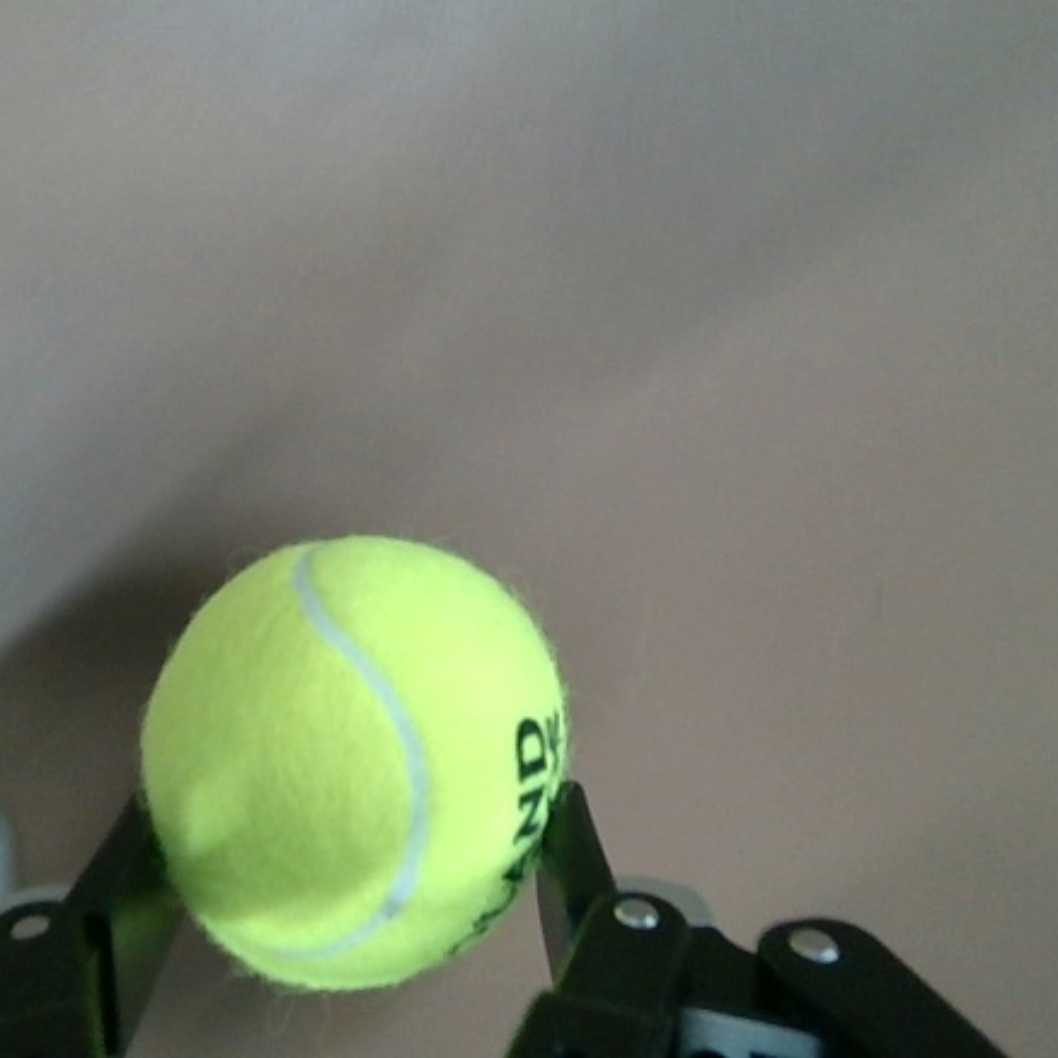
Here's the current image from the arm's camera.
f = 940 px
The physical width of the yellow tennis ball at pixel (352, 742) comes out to three inches.
